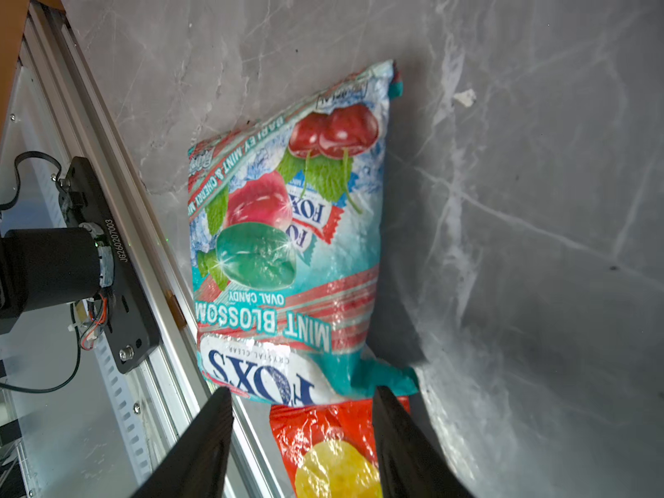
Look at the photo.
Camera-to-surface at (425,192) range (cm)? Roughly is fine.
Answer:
13 centimeters.
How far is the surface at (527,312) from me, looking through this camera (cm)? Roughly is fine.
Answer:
11 centimeters.
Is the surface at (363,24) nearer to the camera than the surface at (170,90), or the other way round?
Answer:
The surface at (363,24).
